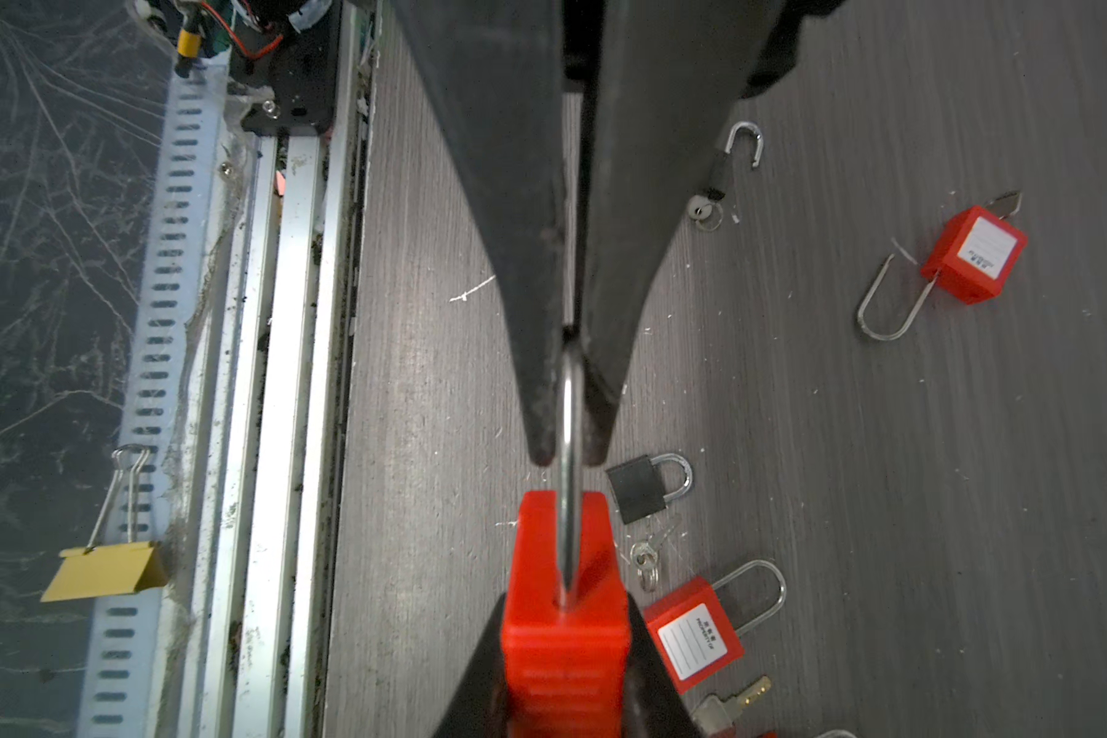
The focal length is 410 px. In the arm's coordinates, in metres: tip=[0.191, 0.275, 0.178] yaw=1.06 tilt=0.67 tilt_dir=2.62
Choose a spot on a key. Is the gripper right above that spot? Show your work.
Key: pixel (723, 711)
Where the gripper would land: (559, 608)
Error right in the picture ≈ 0.098 m
Error up in the picture ≈ -0.104 m
Picture right, in the arm's axes = (cos(yaw), sin(yaw)) = (cos(1.06), sin(1.06)) = (0.489, 0.872)
Picture up, in the arm's axes = (-sin(yaw), cos(yaw)) = (-0.872, 0.489)
Move = error right · picture right + error up · picture up = 0.098 · (0.489, 0.872) + (-0.104) · (-0.872, 0.489) = (0.139, 0.035) m
New position = tip + move = (0.191, 0.275) + (0.139, 0.035) = (0.330, 0.310) m
Length of the move = √(0.139² + 0.035²) = 0.143 m
Lined up (within 0.02 m)? 0.143 ≥ 0.02, so no
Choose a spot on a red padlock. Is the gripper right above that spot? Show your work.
Red padlock: pixel (690, 628)
Where the gripper would land: (559, 608)
Error right in the picture ≈ 0.076 m
Error up in the picture ≈ -0.055 m
Picture right, in the arm's axes = (cos(yaw), sin(yaw)) = (cos(1.06), sin(1.06)) = (0.489, 0.872)
Picture up, in the arm's axes = (-sin(yaw), cos(yaw)) = (-0.872, 0.489)
Move = error right · picture right + error up · picture up = 0.076 · (0.489, 0.872) + (-0.055) · (-0.872, 0.489) = (0.085, 0.039) m
New position = tip + move = (0.191, 0.275) + (0.085, 0.039) = (0.276, 0.314) m
Length of the move = √(0.085² + 0.039²) = 0.094 m
Lined up (within 0.02 m)? 0.094 ≥ 0.02, so no
